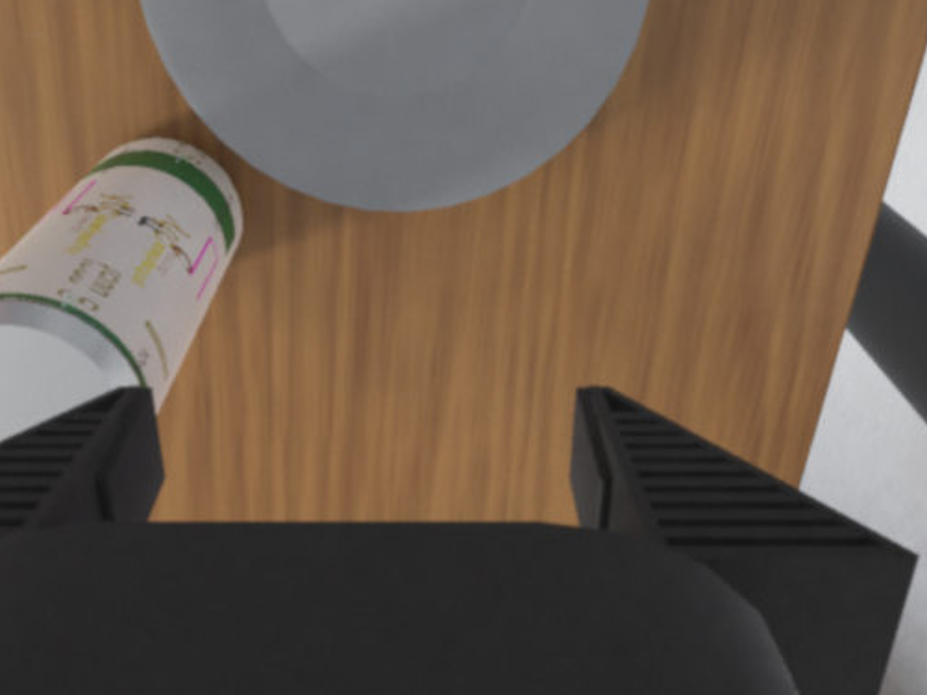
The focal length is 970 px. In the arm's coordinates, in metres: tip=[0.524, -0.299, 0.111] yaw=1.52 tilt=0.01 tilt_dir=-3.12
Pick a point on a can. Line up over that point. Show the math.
Can: at (82, 300)
Spot straight below the gripper: (400, 121)
Gap right in the image ~ -0.068 m
Gap up in the image ~ -0.009 m
Image right, in the arm's axes = (cos(yaw), sin(yaw)) = (cos(1.52), sin(1.52)) = (0.051, 0.999)
Image up, in the arm's axes = (-sin(yaw), cos(yaw)) = (-0.999, 0.051)
Move = gap right * image right + gap up * image up = -0.068 * (0.051, 0.999) + (-0.009) * (-0.999, 0.051) = (0.006, -0.068) m
New position = tip + move = (0.524, -0.299) + (0.006, -0.068) = (0.530, -0.367) m
Distance to move = sqrt(0.006**2 + (-0.068)**2) = 0.068 m
Lined up before moving (within 0.02 m)? 0.068 >= 0.02, so no
